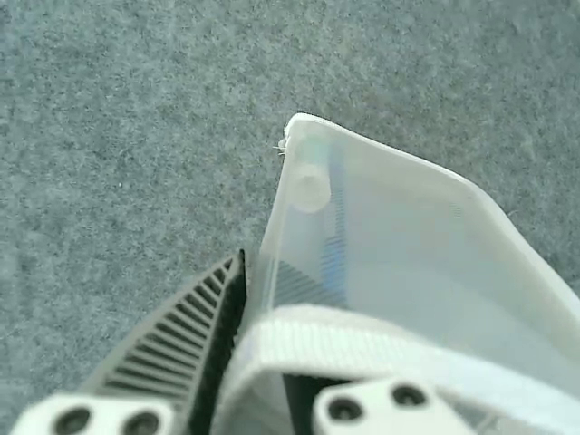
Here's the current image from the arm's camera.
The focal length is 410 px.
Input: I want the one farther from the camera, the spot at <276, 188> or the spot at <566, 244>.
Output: The spot at <566, 244>
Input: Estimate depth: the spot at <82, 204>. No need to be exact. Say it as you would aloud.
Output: Twenty-three centimetres
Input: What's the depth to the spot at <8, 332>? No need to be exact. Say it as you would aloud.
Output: Twenty-two centimetres
